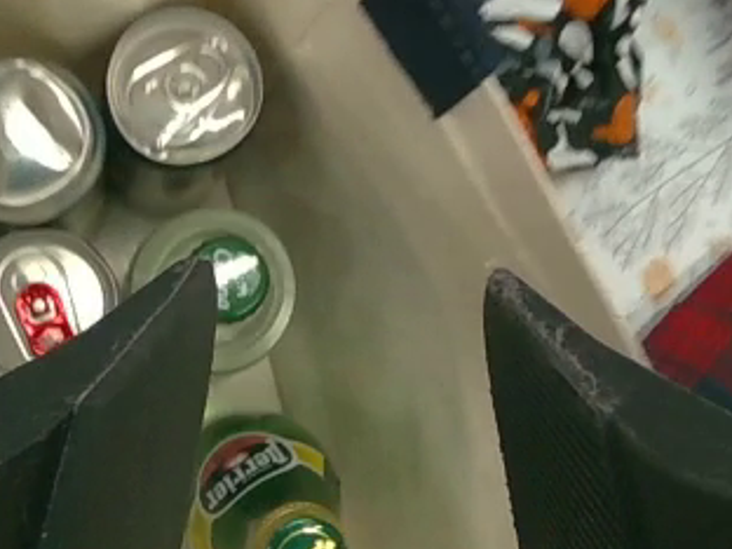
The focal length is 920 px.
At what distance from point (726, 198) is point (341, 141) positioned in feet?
1.01

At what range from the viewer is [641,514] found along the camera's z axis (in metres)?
0.07

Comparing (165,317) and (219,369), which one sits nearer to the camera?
(165,317)

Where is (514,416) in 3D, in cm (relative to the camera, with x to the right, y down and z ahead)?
(1.9, 1.7, 11.8)

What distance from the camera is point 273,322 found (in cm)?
34.5

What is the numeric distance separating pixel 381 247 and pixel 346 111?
0.250ft

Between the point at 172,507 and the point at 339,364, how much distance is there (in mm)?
289

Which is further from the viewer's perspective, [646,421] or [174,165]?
[174,165]

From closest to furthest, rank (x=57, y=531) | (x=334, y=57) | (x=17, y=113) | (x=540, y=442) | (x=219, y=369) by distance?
(x=57, y=531), (x=540, y=442), (x=334, y=57), (x=17, y=113), (x=219, y=369)

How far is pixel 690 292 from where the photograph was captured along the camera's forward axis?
1.652ft

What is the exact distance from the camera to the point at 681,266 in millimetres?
519

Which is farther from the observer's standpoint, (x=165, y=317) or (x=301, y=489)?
(x=301, y=489)

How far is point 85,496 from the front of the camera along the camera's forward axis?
0.272 feet

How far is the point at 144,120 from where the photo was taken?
0.31 metres

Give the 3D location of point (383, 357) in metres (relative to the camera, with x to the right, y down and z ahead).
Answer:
(0.007, 0.032, 0.372)

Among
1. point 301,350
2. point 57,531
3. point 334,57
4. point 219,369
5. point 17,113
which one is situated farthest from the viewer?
point 301,350

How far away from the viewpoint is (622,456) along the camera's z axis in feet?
0.25

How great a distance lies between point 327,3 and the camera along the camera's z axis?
0.25 meters

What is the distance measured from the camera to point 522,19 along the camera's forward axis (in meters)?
0.47

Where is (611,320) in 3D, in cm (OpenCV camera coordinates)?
(6.2, 1.1, 23.8)

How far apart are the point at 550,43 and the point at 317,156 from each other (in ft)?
0.62

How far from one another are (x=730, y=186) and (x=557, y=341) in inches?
18.35

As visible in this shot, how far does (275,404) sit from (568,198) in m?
0.19
